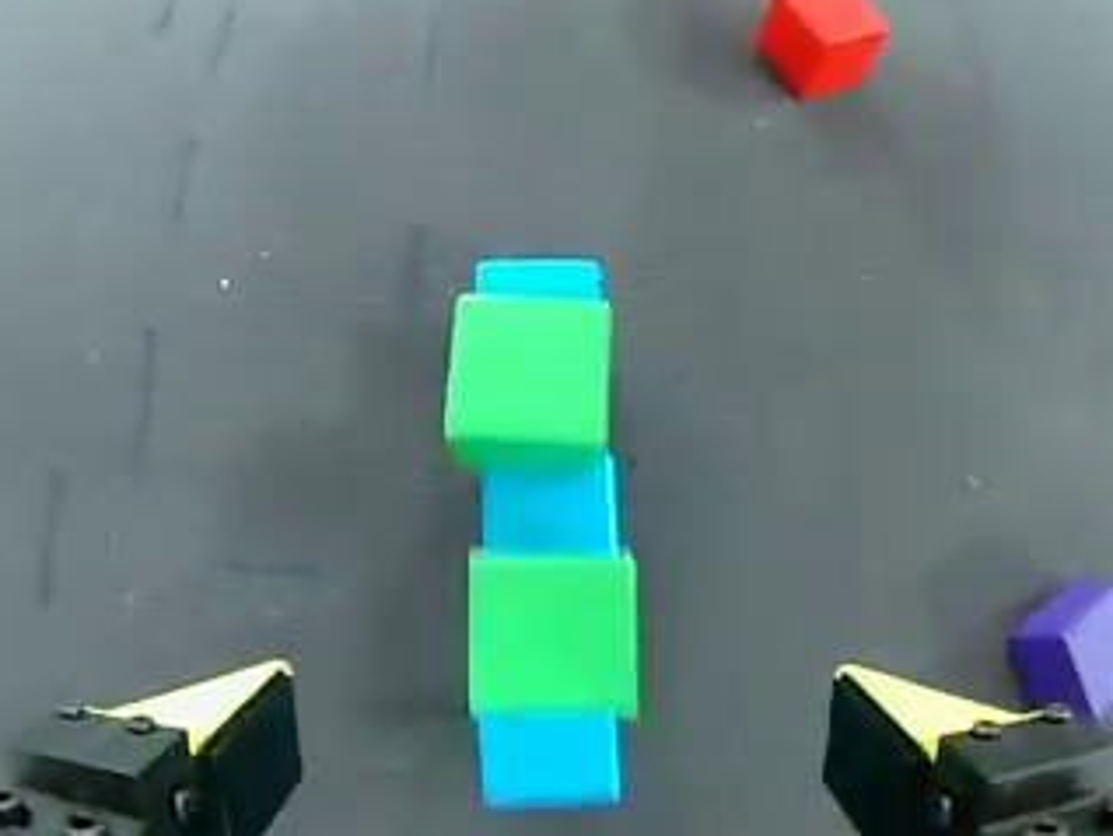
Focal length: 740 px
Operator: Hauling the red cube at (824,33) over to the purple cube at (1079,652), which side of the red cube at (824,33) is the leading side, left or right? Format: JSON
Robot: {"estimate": "right"}
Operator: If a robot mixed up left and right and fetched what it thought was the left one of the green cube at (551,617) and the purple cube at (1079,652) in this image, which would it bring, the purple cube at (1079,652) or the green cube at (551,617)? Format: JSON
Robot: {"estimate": "the purple cube"}
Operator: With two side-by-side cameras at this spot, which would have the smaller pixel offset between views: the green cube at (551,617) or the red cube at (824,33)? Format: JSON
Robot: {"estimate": "the red cube"}
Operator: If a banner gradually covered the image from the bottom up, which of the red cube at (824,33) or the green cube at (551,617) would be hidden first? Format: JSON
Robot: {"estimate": "the green cube"}
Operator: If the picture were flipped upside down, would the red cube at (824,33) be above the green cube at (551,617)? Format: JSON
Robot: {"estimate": "no"}
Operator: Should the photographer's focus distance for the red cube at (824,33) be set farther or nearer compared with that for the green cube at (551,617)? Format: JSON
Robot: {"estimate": "farther"}
